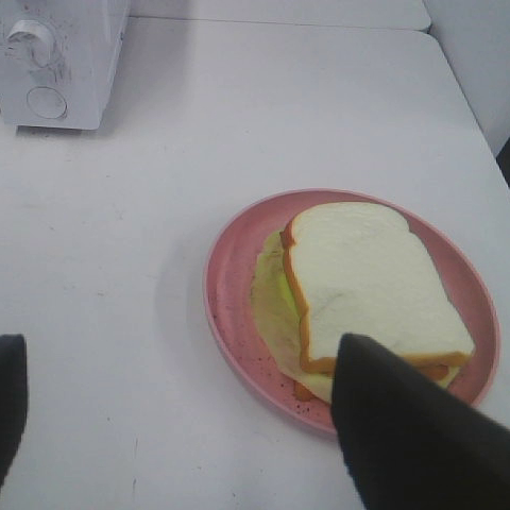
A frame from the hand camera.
Estimate the left/right move needed to align the gripper with the round pink plate at 231,282.
Answer: right 1.7 inches
How far must you still advance to be level with the round pink plate at 231,282?
Answer: 10.8 inches
Is the sandwich at 369,293 leftward or rightward of the gripper?
Answer: right
